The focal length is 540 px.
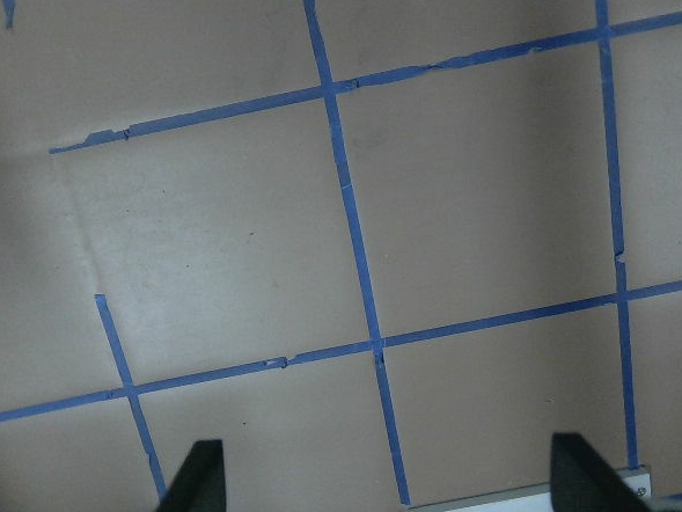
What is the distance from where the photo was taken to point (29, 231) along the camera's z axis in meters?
0.494

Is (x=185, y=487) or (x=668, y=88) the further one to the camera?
(x=668, y=88)

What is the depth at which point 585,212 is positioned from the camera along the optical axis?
1.623 ft

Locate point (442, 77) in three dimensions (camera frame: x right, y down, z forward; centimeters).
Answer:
(8.8, -15.5, 46.4)

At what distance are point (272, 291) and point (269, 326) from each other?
0.035 m

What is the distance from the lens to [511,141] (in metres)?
0.479

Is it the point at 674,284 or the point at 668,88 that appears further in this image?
the point at 674,284

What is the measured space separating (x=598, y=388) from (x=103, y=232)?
50.2 centimetres

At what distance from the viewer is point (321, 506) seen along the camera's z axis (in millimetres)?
569

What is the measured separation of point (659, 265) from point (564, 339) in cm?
11.2

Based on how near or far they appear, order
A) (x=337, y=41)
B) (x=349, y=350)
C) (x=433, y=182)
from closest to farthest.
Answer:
1. (x=337, y=41)
2. (x=433, y=182)
3. (x=349, y=350)

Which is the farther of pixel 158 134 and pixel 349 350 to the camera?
pixel 349 350

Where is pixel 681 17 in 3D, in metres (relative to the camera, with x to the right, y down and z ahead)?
(0.290, -0.203, 0.454)

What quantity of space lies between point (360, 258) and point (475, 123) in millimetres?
159

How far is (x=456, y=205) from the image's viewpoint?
1.615 feet

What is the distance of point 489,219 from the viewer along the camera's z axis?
1.626 feet

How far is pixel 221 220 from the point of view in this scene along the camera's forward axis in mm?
493

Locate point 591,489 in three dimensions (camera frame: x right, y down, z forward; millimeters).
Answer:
(56, 52, 120)

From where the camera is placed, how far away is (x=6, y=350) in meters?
0.522

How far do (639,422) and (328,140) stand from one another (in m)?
0.424

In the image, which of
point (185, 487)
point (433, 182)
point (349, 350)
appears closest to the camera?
point (185, 487)

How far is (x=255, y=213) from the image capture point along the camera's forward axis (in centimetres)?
49.2

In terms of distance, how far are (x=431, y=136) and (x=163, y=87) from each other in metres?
0.236
